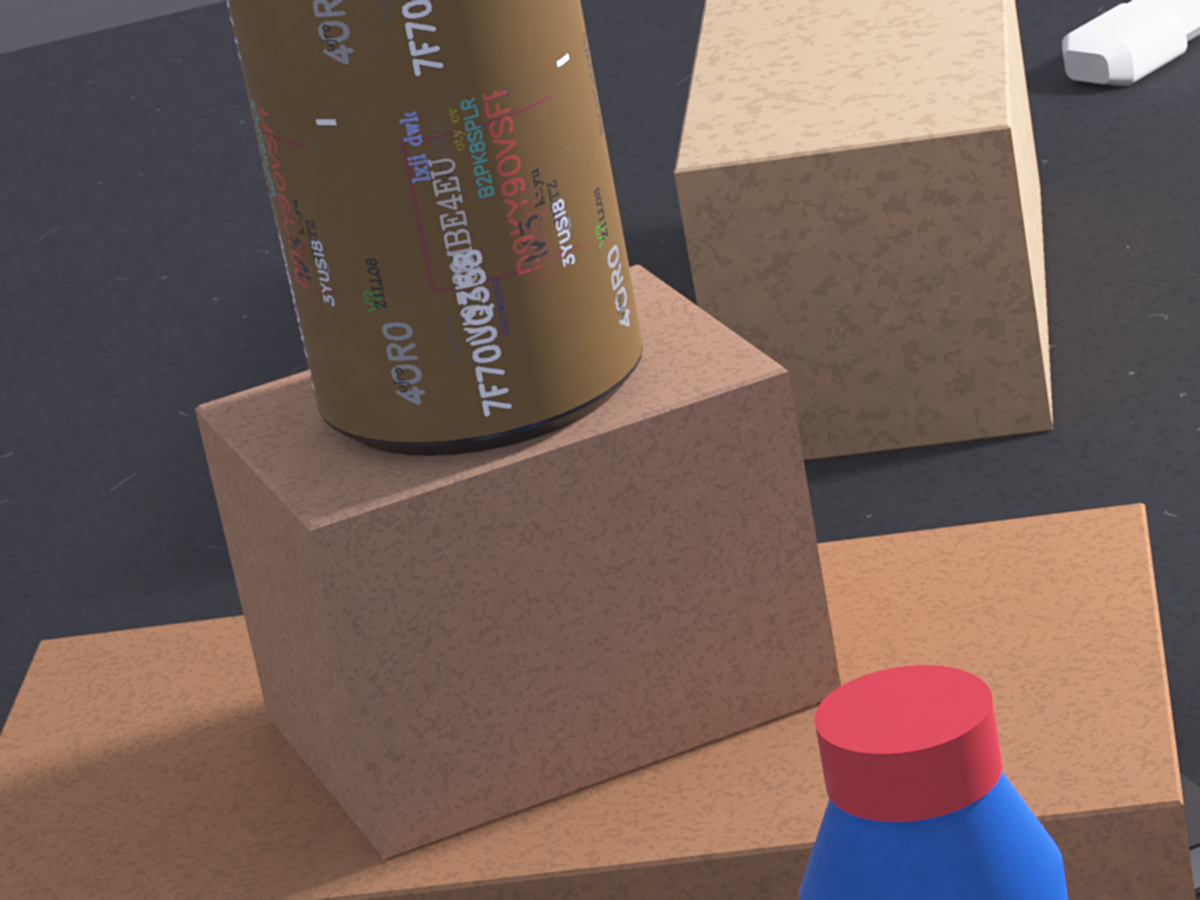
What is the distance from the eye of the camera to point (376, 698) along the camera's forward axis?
75.4 cm

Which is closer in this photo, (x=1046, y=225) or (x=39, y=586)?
(x=39, y=586)

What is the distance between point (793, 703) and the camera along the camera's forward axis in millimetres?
791

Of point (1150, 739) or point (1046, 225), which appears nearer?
point (1150, 739)

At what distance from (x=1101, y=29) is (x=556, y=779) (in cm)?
51.9

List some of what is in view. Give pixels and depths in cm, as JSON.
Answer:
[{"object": "box", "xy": [528, 585], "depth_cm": 75.9}]

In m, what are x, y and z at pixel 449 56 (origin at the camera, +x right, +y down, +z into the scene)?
(-0.028, -0.072, 0.719)

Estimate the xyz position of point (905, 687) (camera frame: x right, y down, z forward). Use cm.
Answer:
(5.2, 4.0, 65.9)

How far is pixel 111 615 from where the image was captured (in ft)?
3.274

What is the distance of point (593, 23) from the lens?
1.372m

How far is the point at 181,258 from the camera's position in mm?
1228

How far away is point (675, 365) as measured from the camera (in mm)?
776

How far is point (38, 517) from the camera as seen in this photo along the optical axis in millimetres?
1063

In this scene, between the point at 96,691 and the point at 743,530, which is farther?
the point at 96,691

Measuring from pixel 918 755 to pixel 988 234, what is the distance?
1.171 ft

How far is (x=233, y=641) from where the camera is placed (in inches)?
34.18

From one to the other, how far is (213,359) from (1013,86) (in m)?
0.262

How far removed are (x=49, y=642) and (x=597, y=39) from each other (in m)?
0.521
